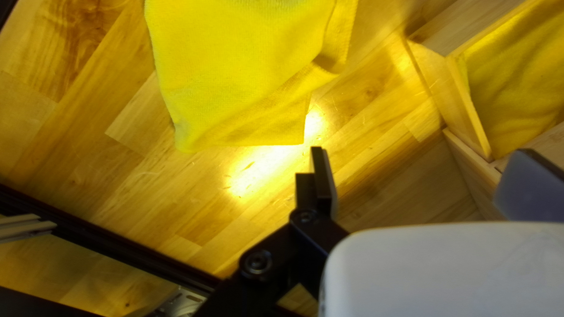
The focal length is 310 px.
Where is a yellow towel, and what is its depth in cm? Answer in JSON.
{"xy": [249, 52], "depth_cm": 22.7}
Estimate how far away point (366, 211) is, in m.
0.44
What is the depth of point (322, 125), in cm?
34.9
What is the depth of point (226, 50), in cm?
22.8
